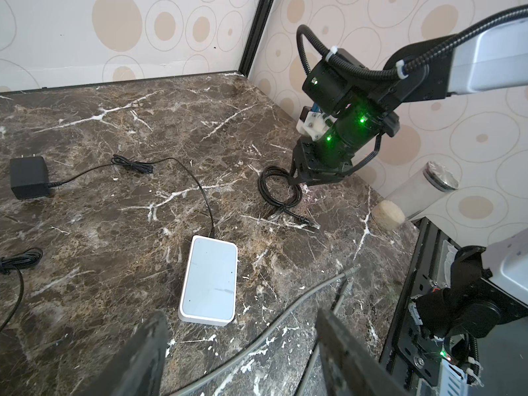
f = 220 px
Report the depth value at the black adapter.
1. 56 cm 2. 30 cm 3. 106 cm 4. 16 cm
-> 2
